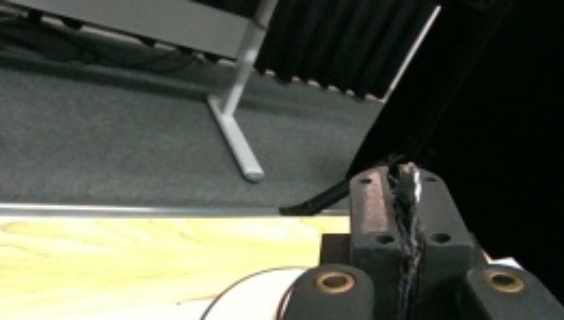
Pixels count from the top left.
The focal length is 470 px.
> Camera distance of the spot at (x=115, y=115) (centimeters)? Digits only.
163.3
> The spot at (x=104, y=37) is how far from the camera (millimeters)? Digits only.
1975
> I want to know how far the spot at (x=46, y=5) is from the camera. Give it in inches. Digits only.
56.9
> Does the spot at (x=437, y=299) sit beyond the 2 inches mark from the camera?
Yep
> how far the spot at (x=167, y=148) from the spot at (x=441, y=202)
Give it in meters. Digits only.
1.549
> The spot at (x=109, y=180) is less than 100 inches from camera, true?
Yep
